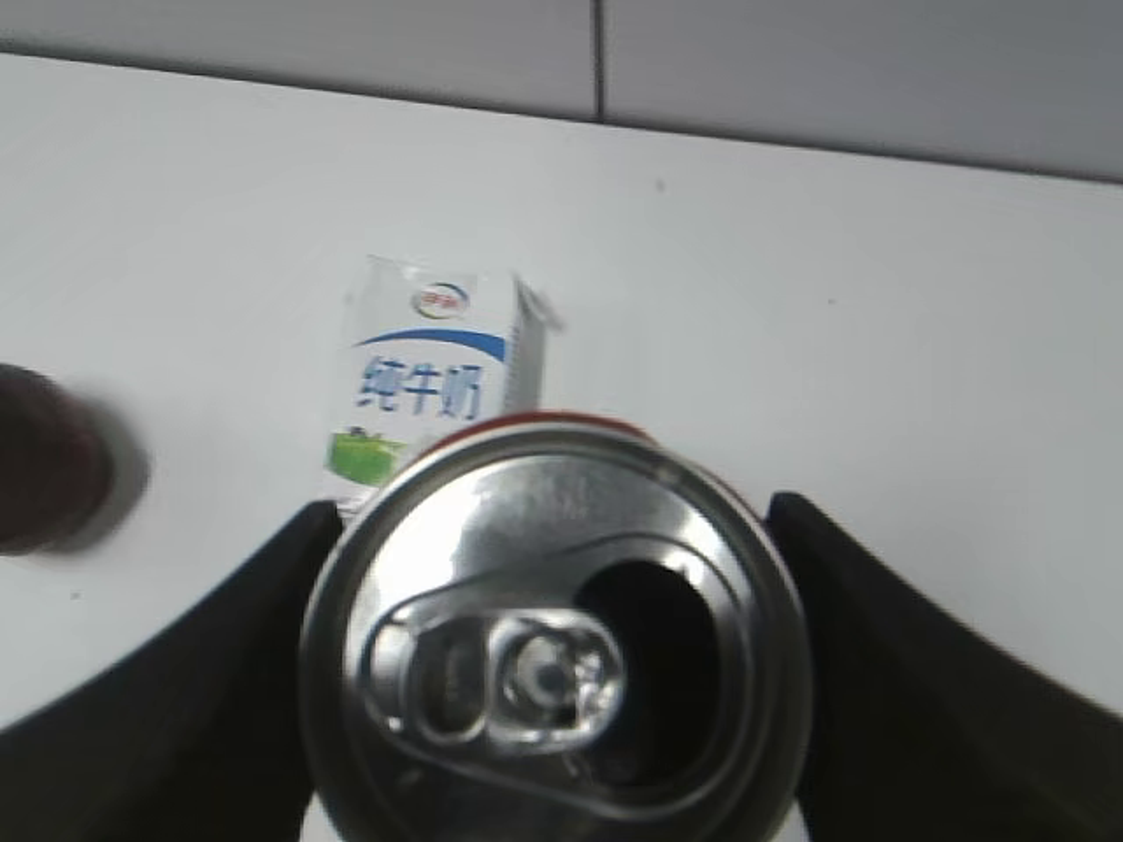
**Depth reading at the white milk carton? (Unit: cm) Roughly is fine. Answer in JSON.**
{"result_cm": 32}

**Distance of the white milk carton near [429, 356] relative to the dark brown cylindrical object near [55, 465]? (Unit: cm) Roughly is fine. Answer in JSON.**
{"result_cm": 14}

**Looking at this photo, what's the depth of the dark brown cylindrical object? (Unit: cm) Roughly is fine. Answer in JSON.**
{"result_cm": 32}

